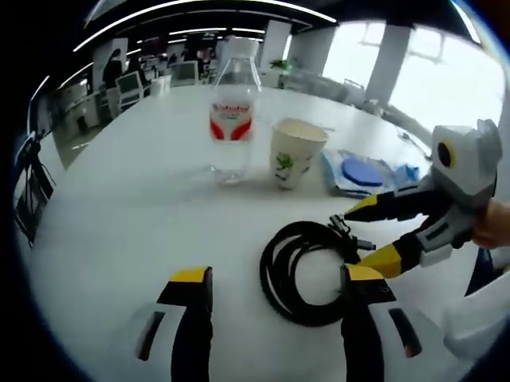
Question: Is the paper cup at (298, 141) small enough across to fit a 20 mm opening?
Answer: no

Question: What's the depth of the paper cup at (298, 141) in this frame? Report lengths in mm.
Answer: roughly 175 mm

